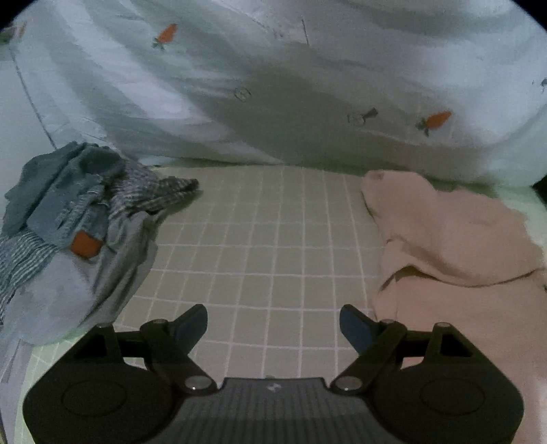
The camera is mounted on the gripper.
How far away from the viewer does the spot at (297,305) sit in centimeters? 29.2
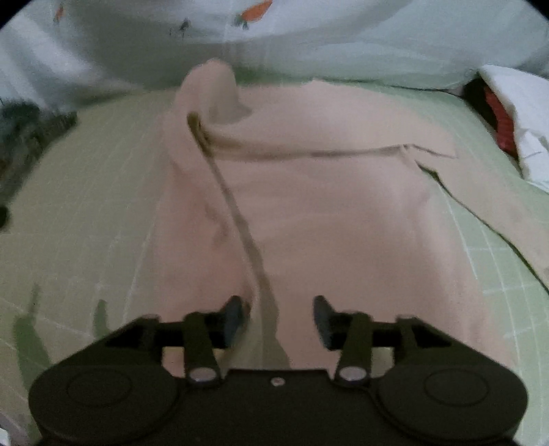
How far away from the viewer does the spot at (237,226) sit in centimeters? 22.2
